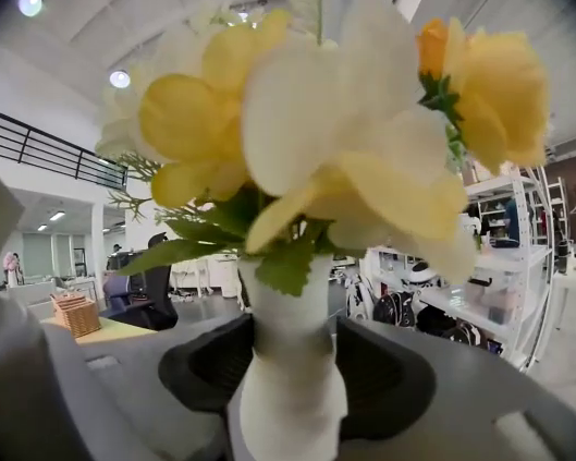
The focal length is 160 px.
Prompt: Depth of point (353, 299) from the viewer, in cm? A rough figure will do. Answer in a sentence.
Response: From the lens, point (353, 299) is about 153 cm away.

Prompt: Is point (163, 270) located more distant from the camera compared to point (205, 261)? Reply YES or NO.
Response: NO

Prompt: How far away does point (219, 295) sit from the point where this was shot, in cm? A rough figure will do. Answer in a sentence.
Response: Seen from the camera, point (219, 295) lies at a depth of 295 cm.

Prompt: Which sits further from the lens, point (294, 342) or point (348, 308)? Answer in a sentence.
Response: When point (348, 308) and point (294, 342) are compared by camera distance, the farther is point (348, 308).

